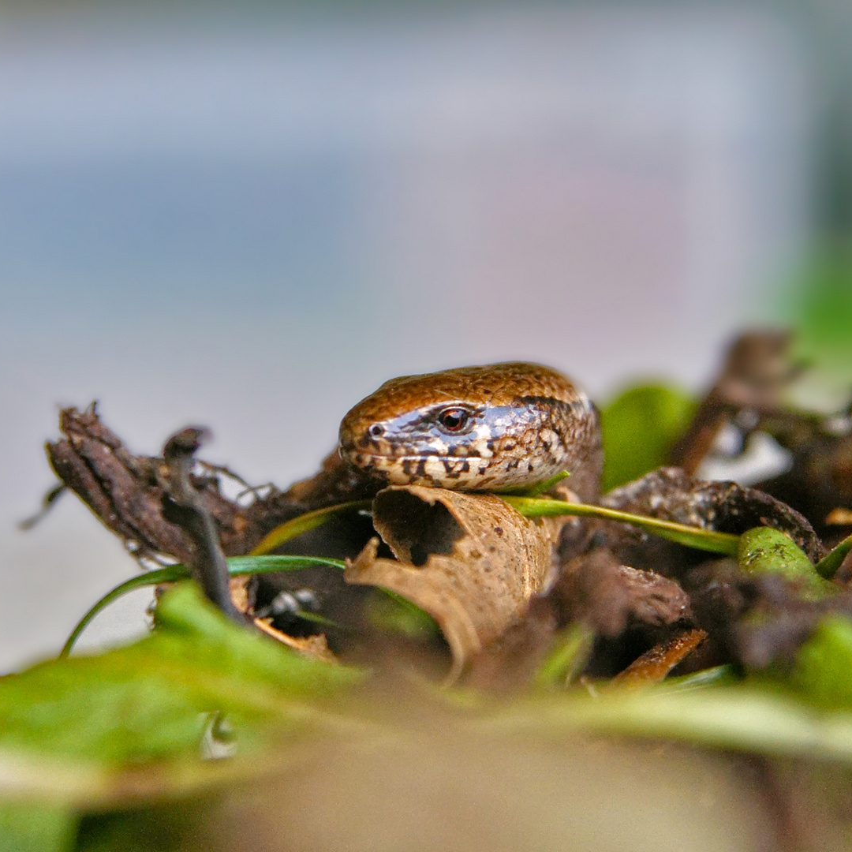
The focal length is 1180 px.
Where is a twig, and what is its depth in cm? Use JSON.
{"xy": [196, 521], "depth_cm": 6.2}
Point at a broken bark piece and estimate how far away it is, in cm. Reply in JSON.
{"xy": [143, 490], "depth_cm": 7.4}
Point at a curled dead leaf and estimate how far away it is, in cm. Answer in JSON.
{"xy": [457, 561], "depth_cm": 6.2}
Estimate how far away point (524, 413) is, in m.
0.094
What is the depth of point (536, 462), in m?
0.095
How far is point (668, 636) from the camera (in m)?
0.066
